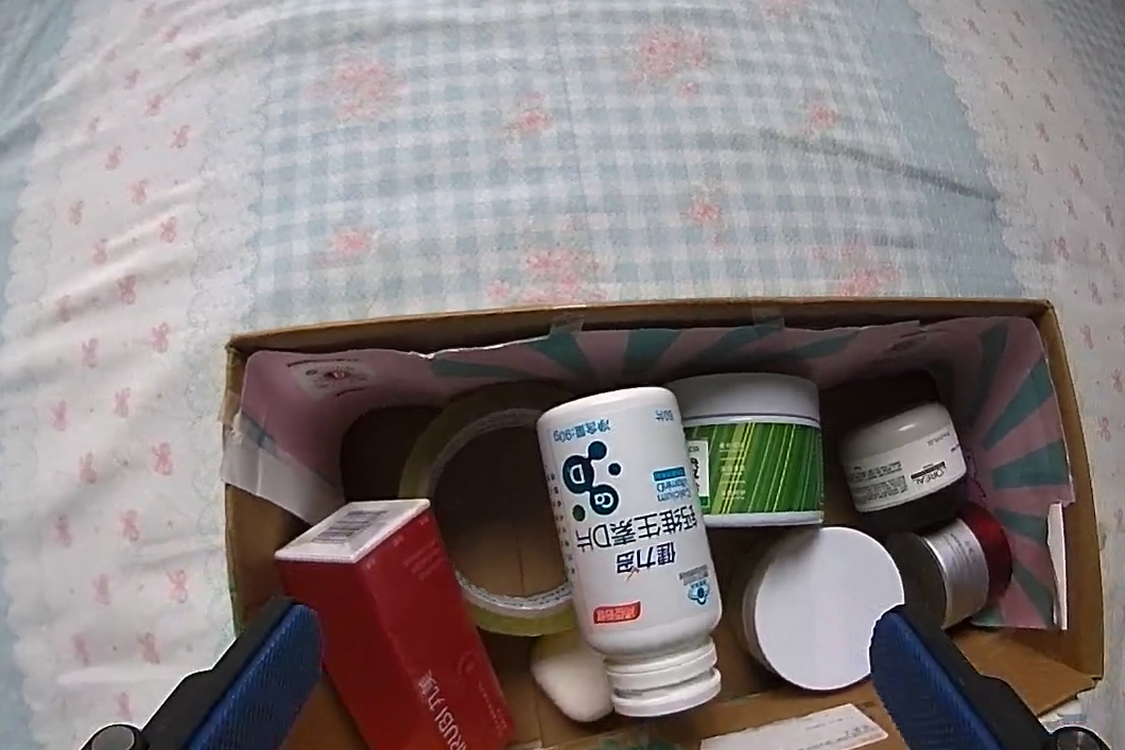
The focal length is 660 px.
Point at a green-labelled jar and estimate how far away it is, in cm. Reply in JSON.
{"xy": [754, 451], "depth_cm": 22.8}
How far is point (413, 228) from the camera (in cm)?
29.1
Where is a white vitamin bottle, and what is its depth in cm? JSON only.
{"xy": [632, 541], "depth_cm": 19.7}
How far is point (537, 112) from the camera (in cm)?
30.9
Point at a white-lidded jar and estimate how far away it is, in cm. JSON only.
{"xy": [828, 605], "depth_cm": 24.6}
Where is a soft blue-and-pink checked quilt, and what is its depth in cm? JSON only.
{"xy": [600, 90], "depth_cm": 31.5}
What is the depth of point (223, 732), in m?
0.077
